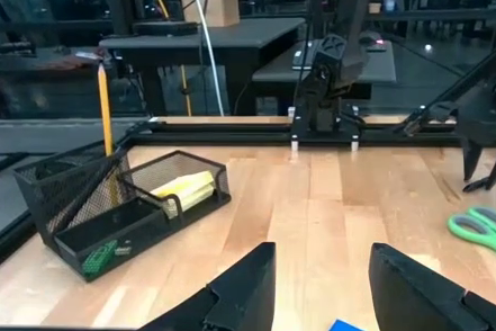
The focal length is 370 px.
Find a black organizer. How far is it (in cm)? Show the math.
Pixel: (101, 220)
Endpoints: (38, 231), (204, 159)
Span in pixels = √((204 − 38)² + (231 − 159)²) = 181 px
True span ≈ 21.4 cm
Distance from the camera = focal length × true span / span in pixels = 370 × 21.4 / 181 = 43.7 cm
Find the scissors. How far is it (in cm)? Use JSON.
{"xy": [481, 226], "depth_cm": 41.9}
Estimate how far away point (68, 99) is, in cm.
327.9
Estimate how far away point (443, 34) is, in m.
3.372
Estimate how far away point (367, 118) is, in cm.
74.8
